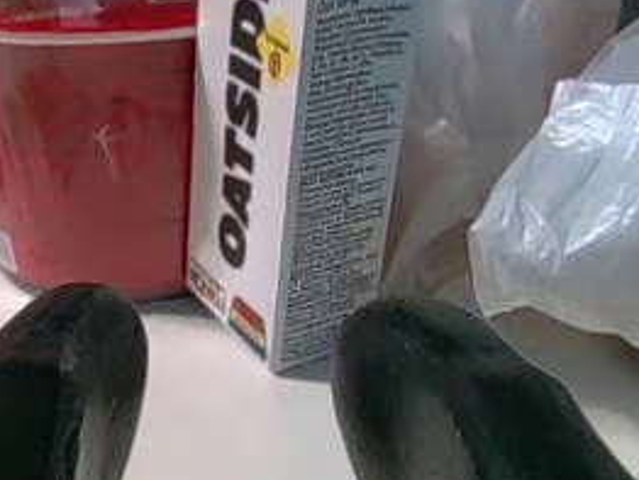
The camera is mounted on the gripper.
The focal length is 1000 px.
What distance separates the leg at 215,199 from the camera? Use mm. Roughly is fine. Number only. Leg not visible
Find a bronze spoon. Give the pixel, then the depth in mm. Not in this picture
Point to a red plastic tub, then give the depth in mm. 79,159, 274 millimeters
Do you see a tall white Oatside carton anywhere? Yep
